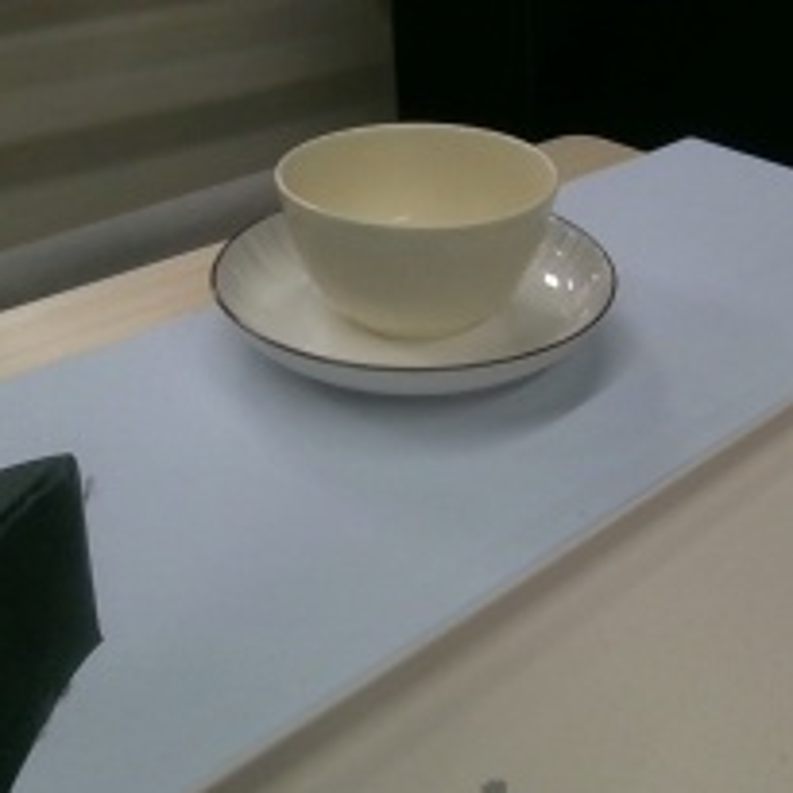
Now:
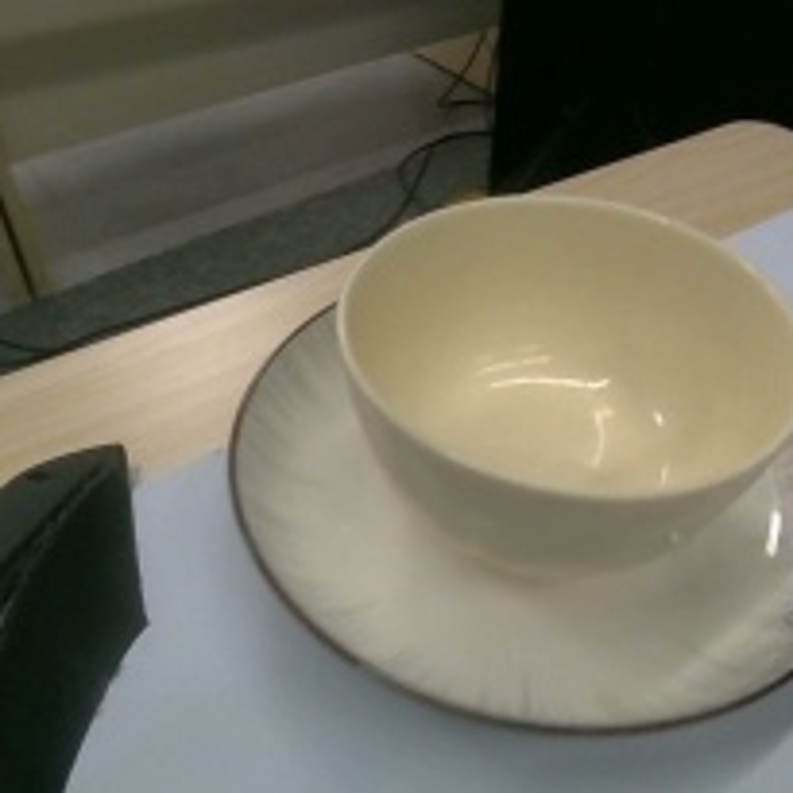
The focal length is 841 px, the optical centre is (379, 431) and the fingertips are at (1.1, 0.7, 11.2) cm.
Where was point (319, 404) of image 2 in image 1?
[265, 272]
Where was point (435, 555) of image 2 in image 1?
[353, 339]
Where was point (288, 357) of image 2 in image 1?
[243, 241]
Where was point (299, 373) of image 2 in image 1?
[252, 251]
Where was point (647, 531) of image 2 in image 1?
[491, 269]
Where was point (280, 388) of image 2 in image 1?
[240, 257]
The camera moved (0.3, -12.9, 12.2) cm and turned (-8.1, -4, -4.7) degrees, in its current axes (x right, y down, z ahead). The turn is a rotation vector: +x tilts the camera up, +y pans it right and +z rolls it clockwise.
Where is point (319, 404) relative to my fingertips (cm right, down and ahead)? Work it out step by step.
Same point in image 1: (265, 272)
Lens distortion: small
With the camera's turn undone = (265, 272) rotated by (8.1, 4, 4.7) degrees = (340, 139)
Parallax in y = 139 − 404 = -265 px
Pixels from centre = 139 − 431 = -292 px
Depth = (focal length × move down − pixels from centre × move ahead) / parallax = (841 × (-12.9) − (-292) × 12.2) / (-265) = (-10848.9 − (-3562.4)) / (-265) = -7286.5 / (-265) = 27.5 cm
Right of the camera = (x − centre x) × depth / focal length = (319 − 379) × 27.5 / 841 = -2.0 cm
Down from the camera = (y − centre y) × depth / focal length = (404 − 431) × 27.5 / 841 = -0.9 cm
From the fingertips = (right, down, depth) − fingertips = (-2.0, -0.9, 27.5) − (1.1, 0.7, 11.2) = (-3.1, -1.6, 16.3) cm
Would the fingertips close on that exact spot? no
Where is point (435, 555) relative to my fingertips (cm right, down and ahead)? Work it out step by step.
Same point in image 1: (353, 339)
Lens distortion: small
With the camera's turn undone = (353, 339) rotated by (8.1, 4, 4.7) degrees = (425, 217)
Parallax in y = 217 − 555 = -338 px
Pixels from centre = 217 − 431 = -214 px
Depth = (focal length × move down − pixels from centre × move ahead) / parallax = (841 × (-12.9) − (-214) × 12.2) / (-338) = (-10848.9 − (-2610.8)) / (-338) = -8238.1 / (-338) = 24.4 cm
Right of the camera = (x − centre x) × depth / focal length = (435 − 379) × 24.4 / 841 = 1.6 cm
Down from the camera = (y − centre y) × depth / focal length = (555 − 431) × 24.4 / 841 = 3.6 cm
From the fingertips = (right, down, depth) − fingertips = (1.6, 3.6, 24.4) − (1.1, 0.7, 11.2) = (0.5, 2.9, 13.2) cm
Would the fingertips close on that exact spot? no
